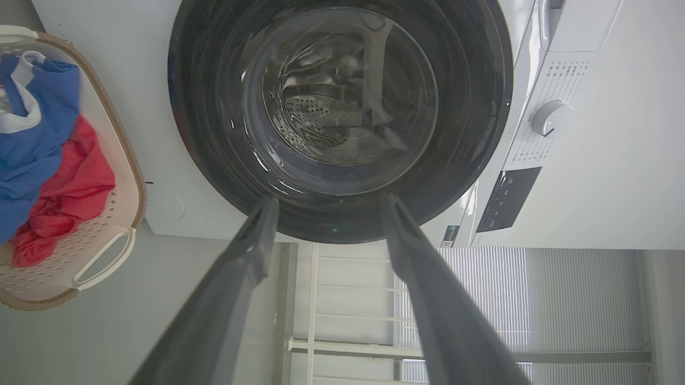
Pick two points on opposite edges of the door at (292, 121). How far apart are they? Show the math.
Real size ~ 49.7 cm
Opposite edges: (176, 121), (506, 121)
Size in the image = 506 - 176 = 330 px
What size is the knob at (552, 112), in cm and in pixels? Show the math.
Real size ~ 5.6 cm
Opposite edges: (539, 133), (561, 101)
Size in the image = sqrt((561 - 539)**2 + (133 - 101)**2) = 39 px
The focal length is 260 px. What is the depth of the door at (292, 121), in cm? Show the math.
Depth = focal length * real size / size in the image = 260 * 49.7 / 330 = 39.2 cm
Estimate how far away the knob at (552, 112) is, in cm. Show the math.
Depth = focal length * real size / size in the image = 260 * 5.6 / 39 = 37.3 cm
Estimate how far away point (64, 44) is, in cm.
30.2
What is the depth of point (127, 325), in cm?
59.1
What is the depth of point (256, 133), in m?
0.45
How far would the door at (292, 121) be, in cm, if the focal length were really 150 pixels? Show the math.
Depth = focal length * real size / size in the image = 150 * 49.7 / 330 = 22.6 cm
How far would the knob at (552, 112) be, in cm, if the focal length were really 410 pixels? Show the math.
Depth = focal length * real size / size in the image = 410 * 5.6 / 39 = 58.9 cm
